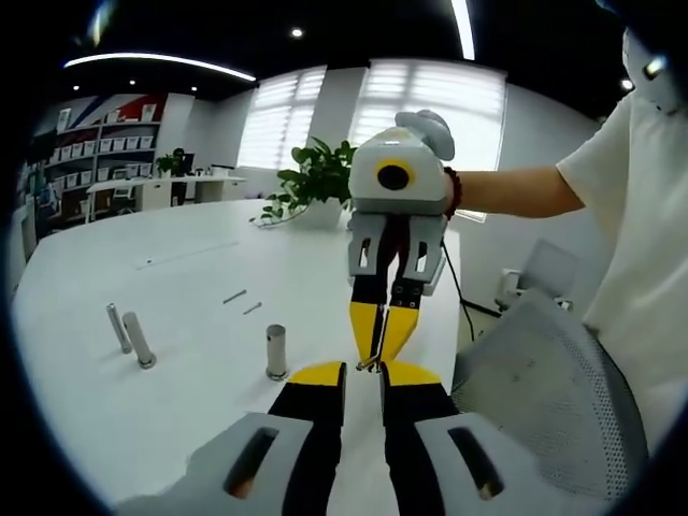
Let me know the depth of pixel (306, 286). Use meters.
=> 0.4 meters
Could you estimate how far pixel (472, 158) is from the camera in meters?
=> 2.0 meters
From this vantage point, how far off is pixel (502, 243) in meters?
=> 2.0 meters
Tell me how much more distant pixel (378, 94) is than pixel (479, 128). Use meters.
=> 0.4 meters
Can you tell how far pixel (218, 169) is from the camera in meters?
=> 3.0 meters
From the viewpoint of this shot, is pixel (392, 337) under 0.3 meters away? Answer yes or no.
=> yes
